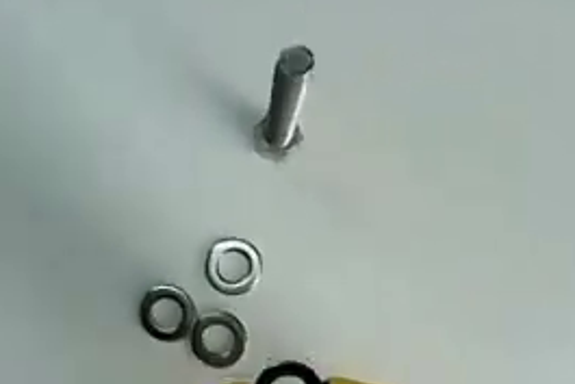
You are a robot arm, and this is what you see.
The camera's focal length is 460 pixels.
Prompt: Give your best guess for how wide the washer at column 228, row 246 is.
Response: 0.019m

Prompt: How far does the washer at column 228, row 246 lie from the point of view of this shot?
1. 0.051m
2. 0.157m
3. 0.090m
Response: 2. 0.157m

